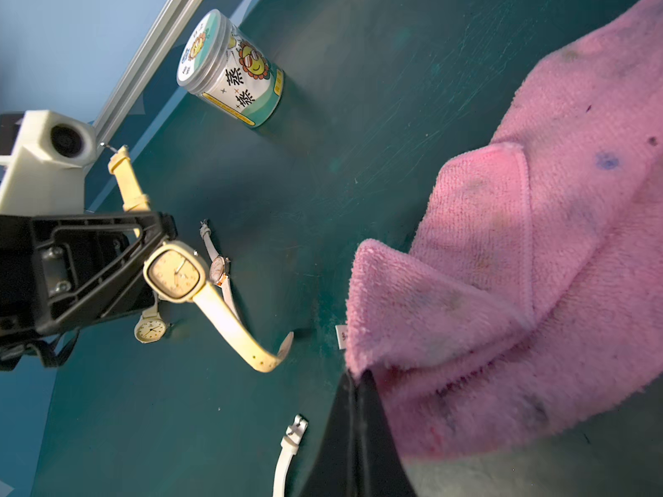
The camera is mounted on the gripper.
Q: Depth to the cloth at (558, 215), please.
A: 12.3 cm
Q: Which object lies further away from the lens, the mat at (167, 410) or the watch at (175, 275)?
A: the mat
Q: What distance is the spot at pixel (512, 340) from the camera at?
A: 12.3 cm
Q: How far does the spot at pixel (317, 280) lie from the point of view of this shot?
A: 24.1 cm
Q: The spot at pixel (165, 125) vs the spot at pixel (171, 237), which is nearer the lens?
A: the spot at pixel (171, 237)
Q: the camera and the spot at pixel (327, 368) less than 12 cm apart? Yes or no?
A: no
